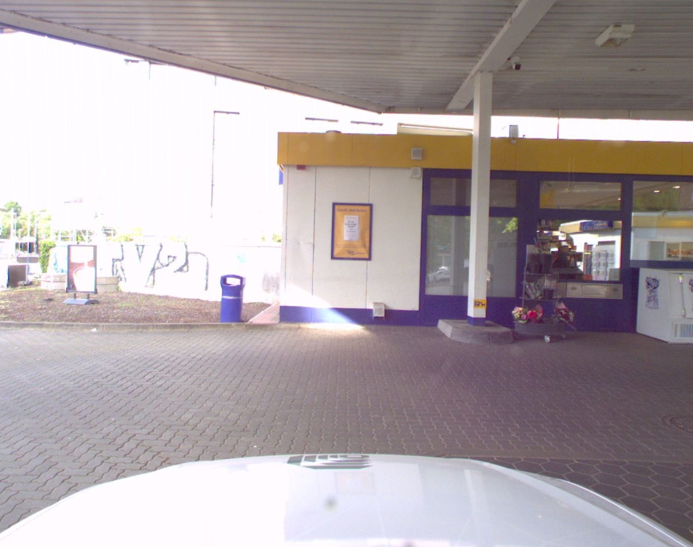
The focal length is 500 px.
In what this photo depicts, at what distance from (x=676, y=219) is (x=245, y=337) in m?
12.8

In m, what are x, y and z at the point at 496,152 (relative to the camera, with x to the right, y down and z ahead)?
(2.73, -2.21, 9.32)

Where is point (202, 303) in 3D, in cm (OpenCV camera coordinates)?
(-412, 85, 1400)

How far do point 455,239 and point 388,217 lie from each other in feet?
4.33

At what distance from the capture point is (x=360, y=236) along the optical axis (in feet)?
30.5

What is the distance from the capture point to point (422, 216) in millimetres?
9425

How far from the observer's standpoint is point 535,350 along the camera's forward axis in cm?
758

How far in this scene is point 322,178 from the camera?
9299mm

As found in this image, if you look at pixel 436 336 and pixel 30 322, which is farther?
pixel 30 322

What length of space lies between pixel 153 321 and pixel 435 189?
606cm

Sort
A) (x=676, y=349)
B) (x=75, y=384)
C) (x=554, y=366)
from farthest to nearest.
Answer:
1. (x=676, y=349)
2. (x=554, y=366)
3. (x=75, y=384)

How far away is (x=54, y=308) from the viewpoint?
1169cm

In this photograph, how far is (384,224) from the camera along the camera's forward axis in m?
9.36

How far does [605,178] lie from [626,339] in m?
2.91

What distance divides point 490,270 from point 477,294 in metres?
1.20

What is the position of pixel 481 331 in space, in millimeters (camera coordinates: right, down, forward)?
(2104, 890, 8000)

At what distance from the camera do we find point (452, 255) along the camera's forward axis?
9.49 m

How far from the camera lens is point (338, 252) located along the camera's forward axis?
9349 millimetres

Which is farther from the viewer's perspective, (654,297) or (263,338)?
(654,297)

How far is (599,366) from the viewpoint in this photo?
266 inches

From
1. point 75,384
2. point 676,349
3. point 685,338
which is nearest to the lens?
point 75,384

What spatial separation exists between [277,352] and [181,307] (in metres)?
6.05

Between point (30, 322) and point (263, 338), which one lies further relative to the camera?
point (30, 322)
